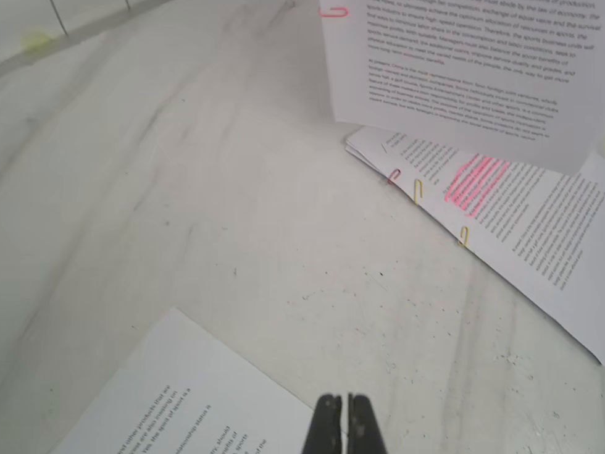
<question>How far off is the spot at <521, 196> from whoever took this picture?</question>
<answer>0.42 meters.</answer>
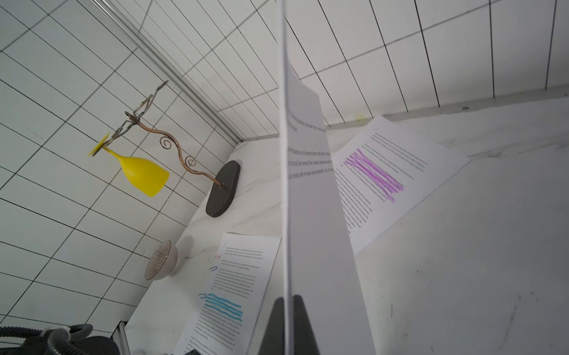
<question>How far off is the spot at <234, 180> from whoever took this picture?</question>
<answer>0.74 meters.</answer>
